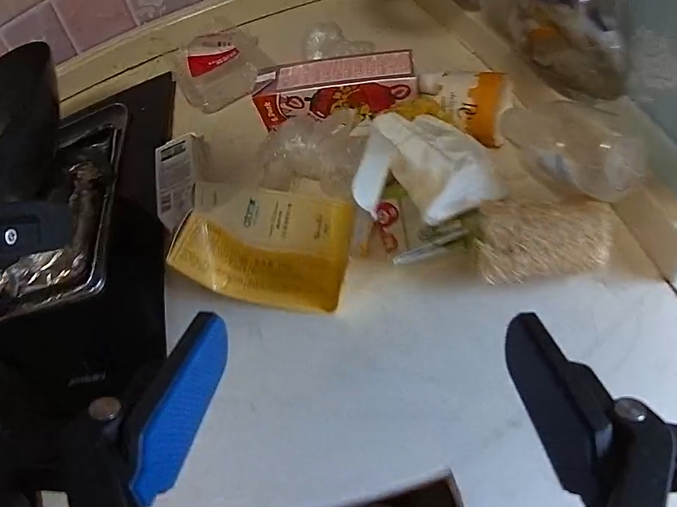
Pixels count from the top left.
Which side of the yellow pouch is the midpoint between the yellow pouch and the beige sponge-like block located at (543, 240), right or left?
Right
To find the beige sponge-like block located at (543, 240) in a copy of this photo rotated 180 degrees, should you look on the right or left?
Left
